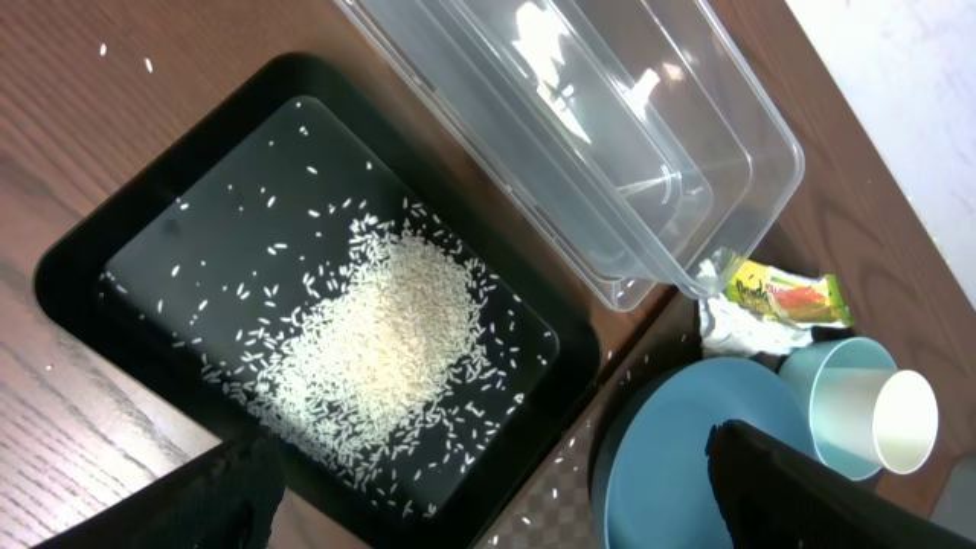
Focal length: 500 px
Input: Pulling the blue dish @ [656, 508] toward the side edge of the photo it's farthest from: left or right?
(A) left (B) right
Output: A
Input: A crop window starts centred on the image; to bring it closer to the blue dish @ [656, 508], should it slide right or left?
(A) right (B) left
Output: A
